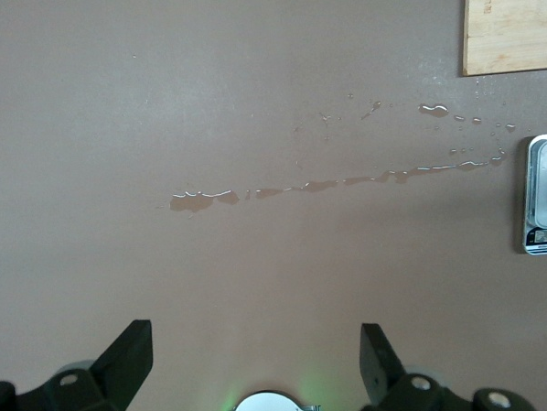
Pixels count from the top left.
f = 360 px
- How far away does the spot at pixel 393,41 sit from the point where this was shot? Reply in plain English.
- The spot at pixel 393,41 has a depth from the camera of 550 mm.
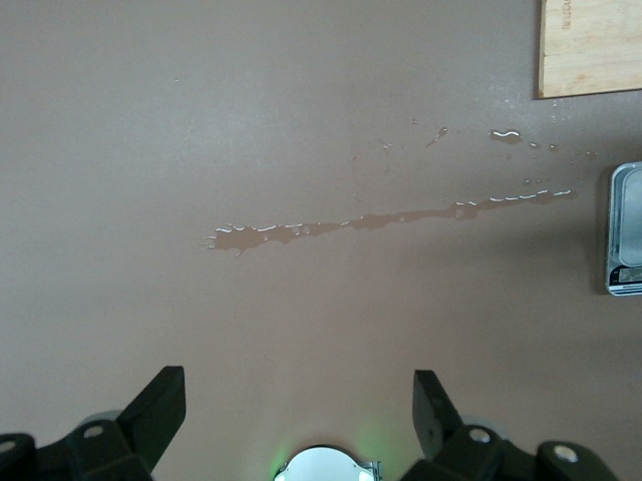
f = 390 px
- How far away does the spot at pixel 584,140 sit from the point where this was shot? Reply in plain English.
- The spot at pixel 584,140 has a depth from the camera of 563 mm.
